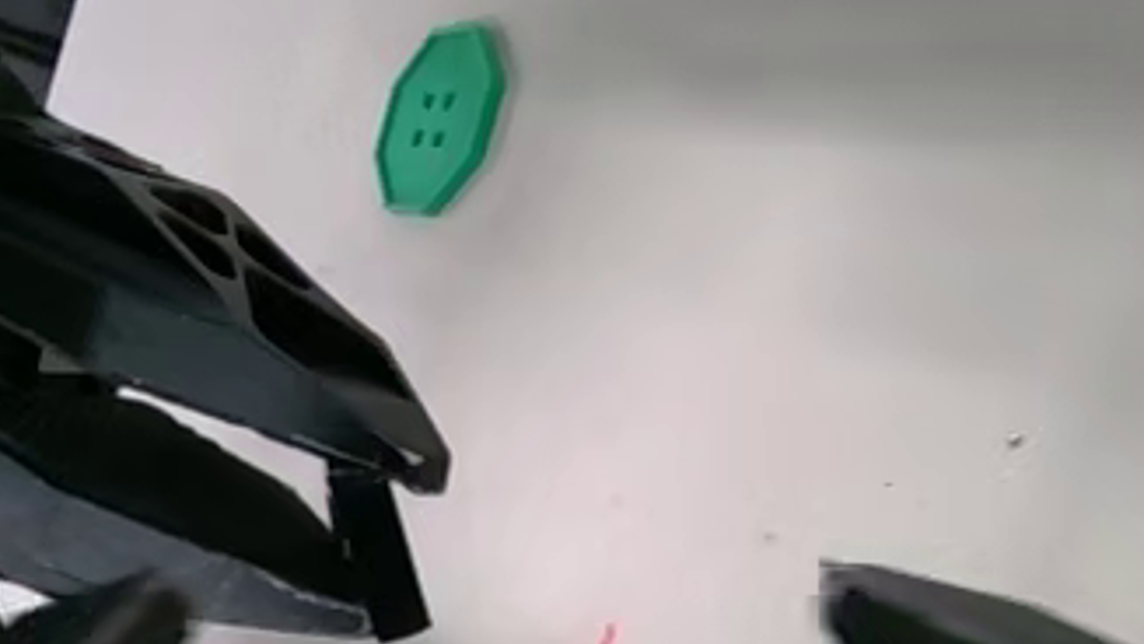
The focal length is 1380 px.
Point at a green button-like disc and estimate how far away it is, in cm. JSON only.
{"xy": [439, 120], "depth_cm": 32.4}
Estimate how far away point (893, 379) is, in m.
0.21
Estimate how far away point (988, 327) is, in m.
0.20
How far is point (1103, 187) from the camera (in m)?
0.19
